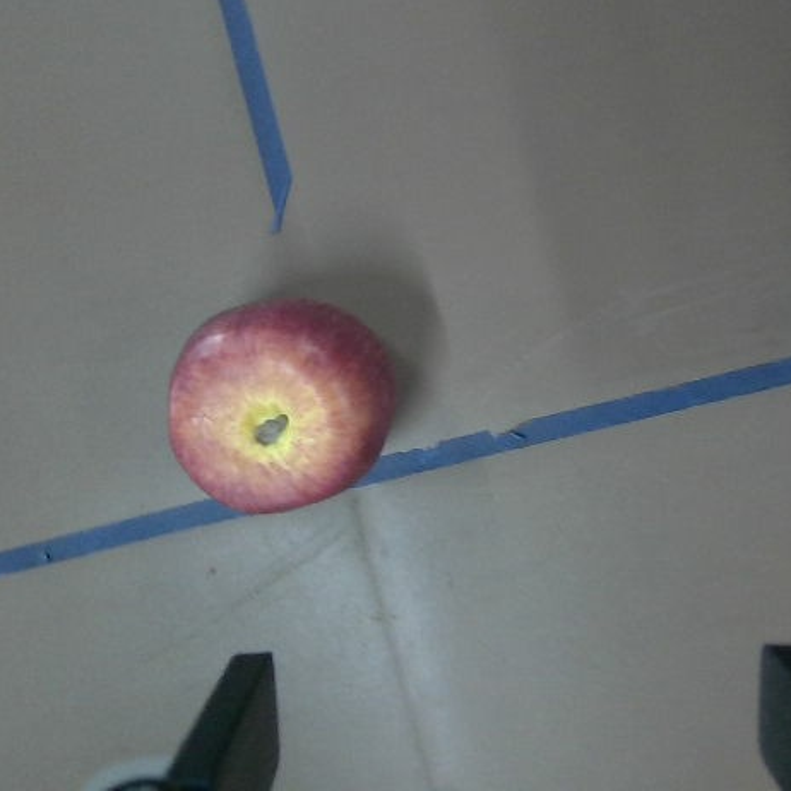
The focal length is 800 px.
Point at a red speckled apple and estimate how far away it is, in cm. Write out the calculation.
Pixel: (281, 387)
Opposite edges: (170, 406), (392, 406)
Size in the image = 392 − 170 = 222 px
Physical size ≈ 7.2 cm
Distance = focal length × physical size / size in the image = 800 × 7.2 / 222 = 25.9 cm
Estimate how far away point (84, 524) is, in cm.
32.6
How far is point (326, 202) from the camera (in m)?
0.303
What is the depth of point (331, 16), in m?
0.294
